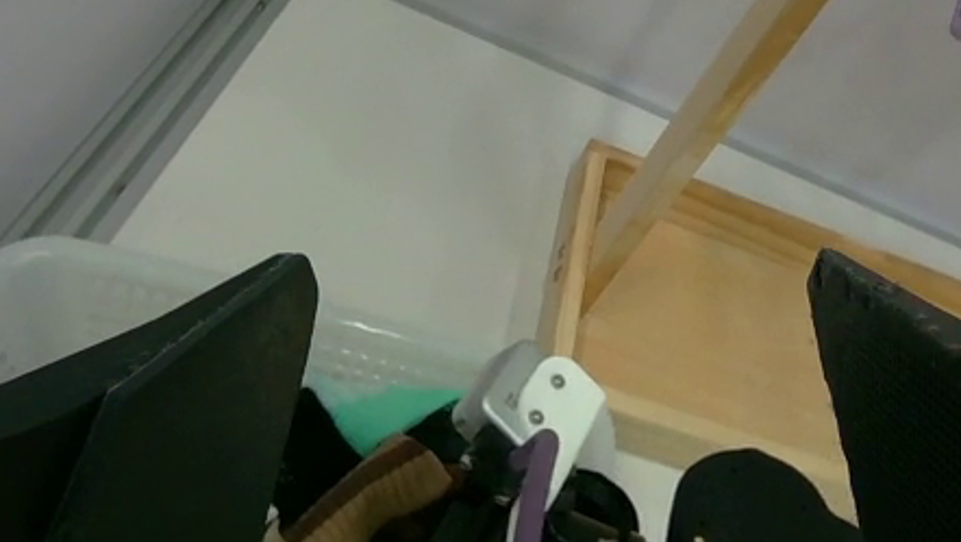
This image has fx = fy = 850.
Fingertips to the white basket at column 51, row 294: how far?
14.9 inches.
